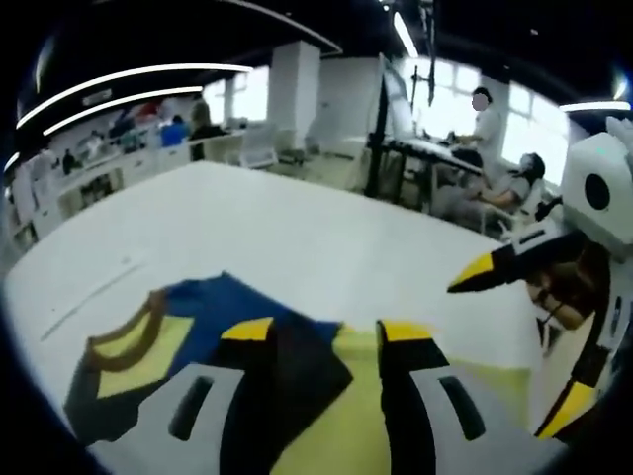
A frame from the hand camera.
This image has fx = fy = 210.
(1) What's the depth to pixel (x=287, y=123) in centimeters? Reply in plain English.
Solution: 381.1 cm from the camera.
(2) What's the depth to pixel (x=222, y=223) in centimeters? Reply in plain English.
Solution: 35.5 cm from the camera.
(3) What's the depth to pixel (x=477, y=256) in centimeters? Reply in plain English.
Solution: 30.9 cm from the camera.
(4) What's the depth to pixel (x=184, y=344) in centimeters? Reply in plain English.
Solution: 14.6 cm from the camera.
